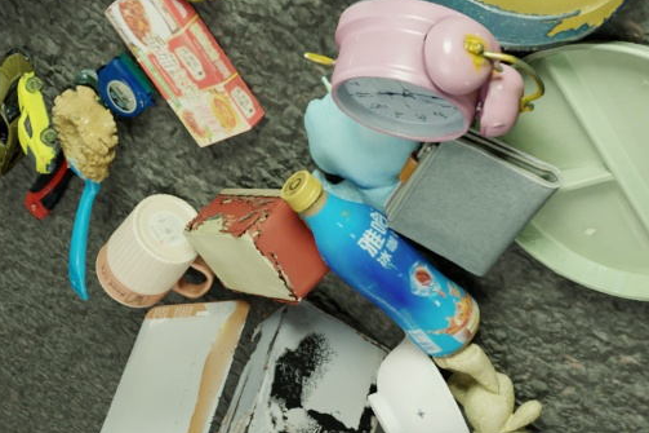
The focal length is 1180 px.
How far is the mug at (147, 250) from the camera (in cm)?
122.0
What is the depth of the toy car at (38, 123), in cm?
115.1
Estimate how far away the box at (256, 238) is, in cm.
108.2
